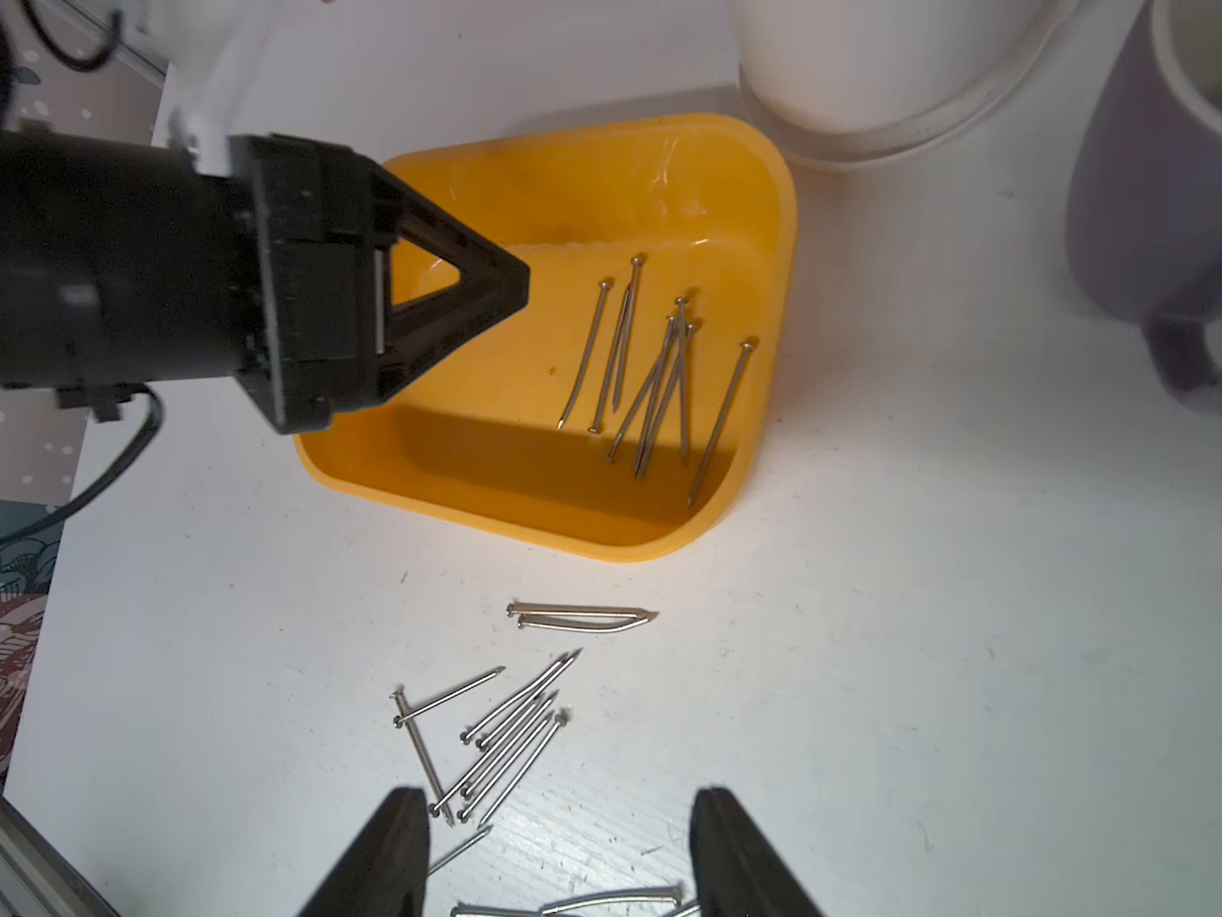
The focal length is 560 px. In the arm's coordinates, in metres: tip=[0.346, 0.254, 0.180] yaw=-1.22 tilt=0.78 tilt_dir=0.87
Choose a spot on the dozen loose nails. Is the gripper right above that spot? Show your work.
Dozen loose nails: pixel (515, 737)
Going straight down, the gripper lands at: (733, 694)
Gap right in the image ≈ -0.109 m
Gap up in the image ≈ -0.026 m
Image right, in the arm's axes = (cos(yaw), sin(yaw)) = (cos(-1.22), sin(-1.22)) = (0.344, -0.939)
Image up, in the arm's axes = (-sin(yaw), cos(yaw)) = (0.939, 0.344)
Move = gap right × image right + gap up × image up = -0.109 × (0.344, -0.939) + (-0.026) × (0.939, 0.344) = (-0.062, 0.093) m
New position = tip + move = (0.346, 0.254) + (-0.062, 0.093) = (0.284, 0.347) m
Length of the move = √((-0.062)² + 0.093²) = 0.112 m
Lined up (within 0.02 m)? 0.112 ≥ 0.02, so no
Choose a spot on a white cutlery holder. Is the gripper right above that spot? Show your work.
White cutlery holder: pixel (872, 61)
Going straight down, the gripper lands at: (733, 694)
Gap right in the image ≈ 0.069 m
Gap up in the image ≈ 0.210 m
Image right, in the arm's axes = (cos(yaw), sin(yaw)) = (cos(-1.22), sin(-1.22)) = (0.344, -0.939)
Image up, in the arm's axes = (-sin(yaw), cos(yaw)) = (0.939, 0.344)
Move = gap right × image right + gap up × image up = 0.069 × (0.344, -0.939) + 0.210 × (0.939, 0.344) = (0.221, 0.007) m
New position = tip + move = (0.346, 0.254) + (0.221, 0.007) = (0.567, 0.261) m
Length of the move = √(0.221² + 0.007²) = 0.221 m
Lined up (within 0.02 m)? 0.221 ≥ 0.02, so no
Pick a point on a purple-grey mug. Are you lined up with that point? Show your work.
Purple-grey mug: pixel (1183, 218)
Going straight down, the gripper lands at: (733, 694)
Gap right in the image ≈ 0.127 m
Gap up in the image ≈ 0.121 m
Image right, in the arm's axes = (cos(yaw), sin(yaw)) = (cos(-1.22), sin(-1.22)) = (0.344, -0.939)
Image up, in the arm's axes = (-sin(yaw), cos(yaw)) = (0.939, 0.344)
Move = gap right × image right + gap up × image up = 0.127 × (0.344, -0.939) + 0.121 × (0.939, 0.344) = (0.157, -0.078) m
New position = tip + move = (0.346, 0.254) + (0.157, -0.078) = (0.503, 0.176) m
Length of the move = √(0.157² + (-0.078)²) = 0.175 m
Lined up (within 0.02 m)? 0.175 ≥ 0.02, so no
